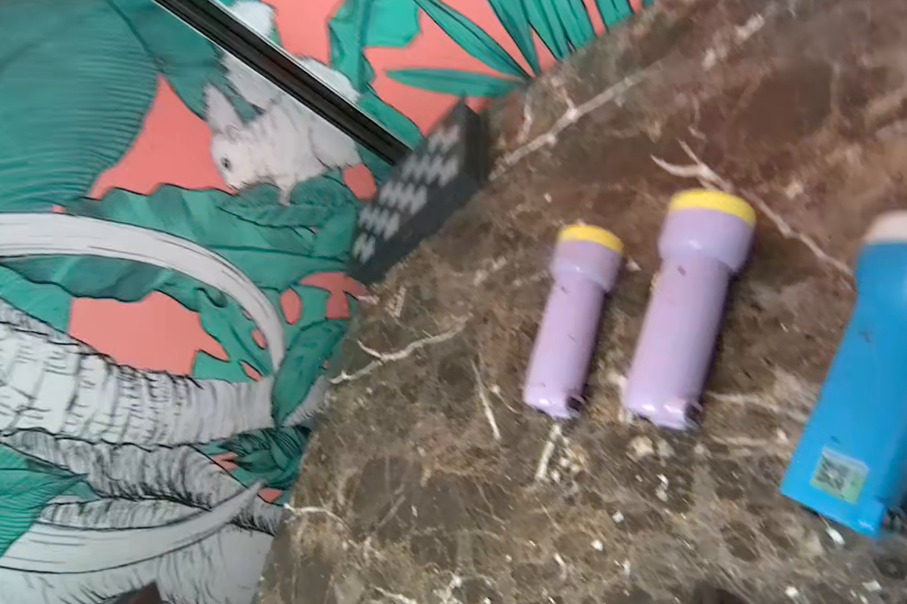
Which way should the camera pan to push the lilac flashlight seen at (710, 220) out of the frame as quickly as possible: right or left?
left

To put the lilac flashlight at the image centre by turning the camera, should the camera turn left or right?
right

